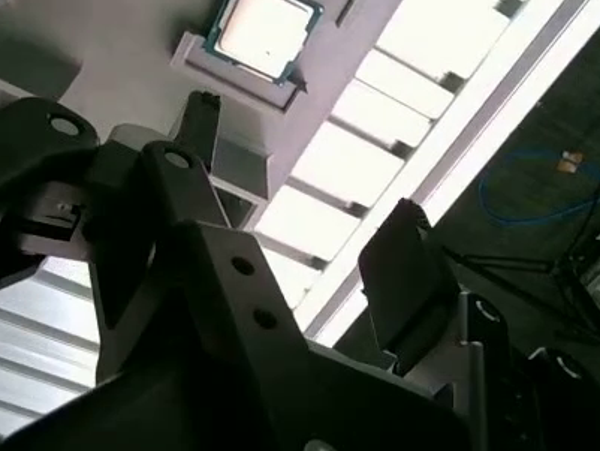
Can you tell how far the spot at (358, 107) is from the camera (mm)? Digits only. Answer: 282
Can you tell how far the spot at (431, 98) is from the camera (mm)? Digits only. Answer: 282
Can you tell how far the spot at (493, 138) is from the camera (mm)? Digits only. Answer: 296
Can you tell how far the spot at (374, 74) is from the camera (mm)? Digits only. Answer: 273
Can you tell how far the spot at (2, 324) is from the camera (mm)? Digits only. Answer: 344
